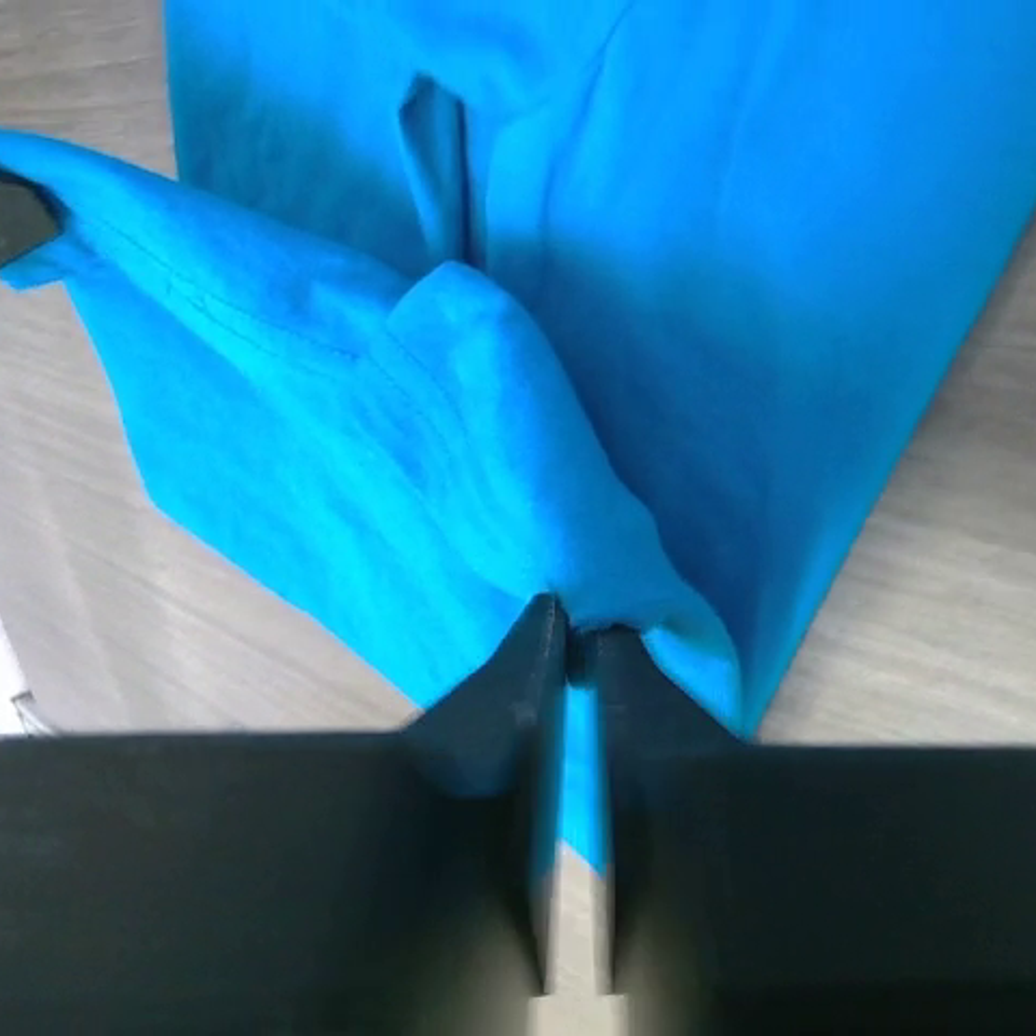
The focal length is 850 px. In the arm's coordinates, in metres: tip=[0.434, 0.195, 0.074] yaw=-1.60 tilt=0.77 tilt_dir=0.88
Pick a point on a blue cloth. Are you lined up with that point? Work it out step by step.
Blue cloth: at (734, 221)
Going straight down, the gripper lands at: (710, 531)
Offset right in the picture ≈ 0.001 m
Offset up in the picture ≈ 0.063 m
Picture right, in the arm's axes = (cos(yaw), sin(yaw)) = (cos(-1.60), sin(-1.60)) = (-0.029, -1.000)
Picture up, in the arm's axes = (-sin(yaw), cos(yaw)) = (1.000, -0.029)
Move = offset right × picture right + offset up × picture up = 0.001 × (-0.029, -1.000) + 0.063 × (1.000, -0.029) = (0.063, -0.003) m
Goal = tip + move = (0.434, 0.195) + (0.063, -0.003) = (0.497, 0.192) m
Distance to move = √(0.063² + (-0.003)²) = 0.063 m
Lined up (within 0.02 m)? 0.063 ≥ 0.02, so no
